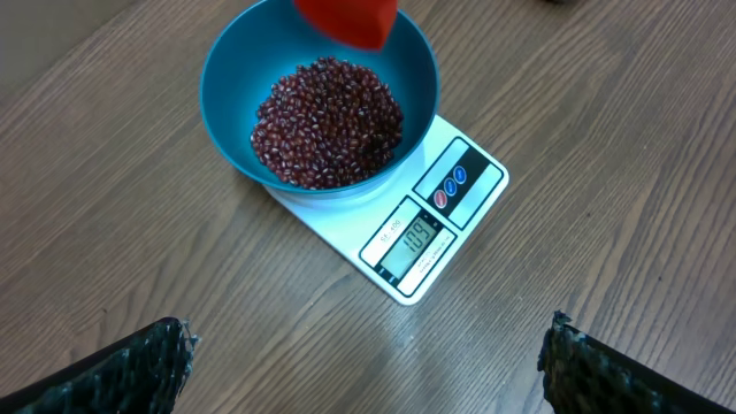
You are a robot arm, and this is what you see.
What's the depth of the white scale at 397,223 in this frame?
Answer: 31.2 centimetres
Tell me the sideways offset of the blue bowl at 269,41 relative to the end effector.
Answer: 8.2 centimetres to the left
vertical offset, wrist-cam image, gripper line to the scoop at 353,21
Answer: 7.5 centimetres up
How far must the end effector move forward until its tips are level with the blue bowl at 269,41?
Answer: 26.0 centimetres
The gripper needs to line up with the scoop at 353,21; what side-to-side move does that take?
Answer: 0.9 centimetres to the left
What direction, left or right, puts the gripper in line with the white scale at 397,223?
Answer: right
